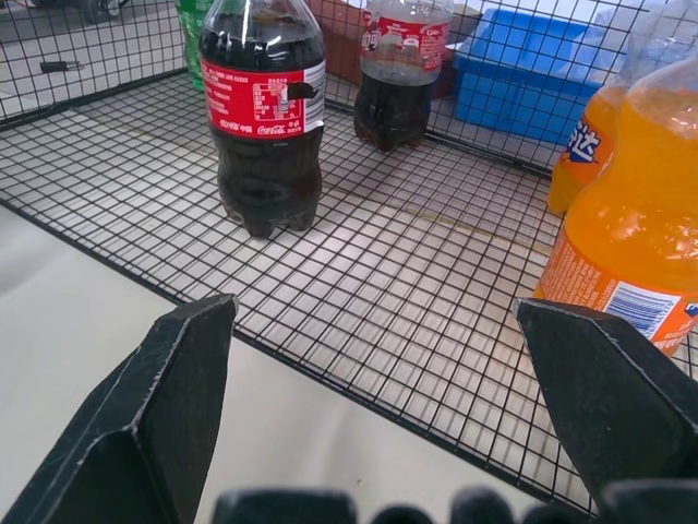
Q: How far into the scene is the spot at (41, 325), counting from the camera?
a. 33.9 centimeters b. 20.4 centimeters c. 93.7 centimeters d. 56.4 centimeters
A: b. 20.4 centimeters
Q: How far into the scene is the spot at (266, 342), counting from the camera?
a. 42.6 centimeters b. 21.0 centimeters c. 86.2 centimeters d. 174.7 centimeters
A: b. 21.0 centimeters
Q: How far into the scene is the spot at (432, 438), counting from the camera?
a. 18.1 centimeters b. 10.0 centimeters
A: a. 18.1 centimeters
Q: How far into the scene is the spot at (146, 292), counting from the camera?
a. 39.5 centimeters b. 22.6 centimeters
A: b. 22.6 centimeters
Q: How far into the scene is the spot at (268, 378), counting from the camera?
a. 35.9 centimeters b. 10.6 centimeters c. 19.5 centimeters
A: c. 19.5 centimeters
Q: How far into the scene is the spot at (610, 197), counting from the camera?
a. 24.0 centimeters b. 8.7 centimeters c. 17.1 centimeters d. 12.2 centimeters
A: c. 17.1 centimeters
